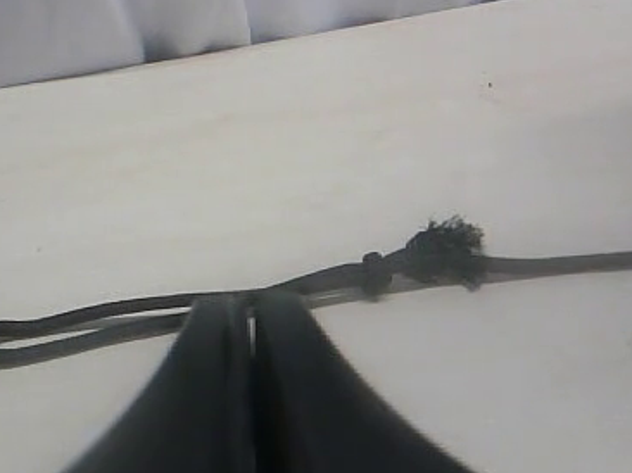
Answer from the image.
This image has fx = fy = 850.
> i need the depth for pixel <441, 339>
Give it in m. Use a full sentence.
Measured from the camera, pixel <441, 339> is 0.392 m away.
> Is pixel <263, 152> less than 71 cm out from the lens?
Yes
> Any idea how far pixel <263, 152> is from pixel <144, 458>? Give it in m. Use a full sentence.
The 3D distance between pixel <263, 152> and pixel <144, 458> comes to 0.470 m.
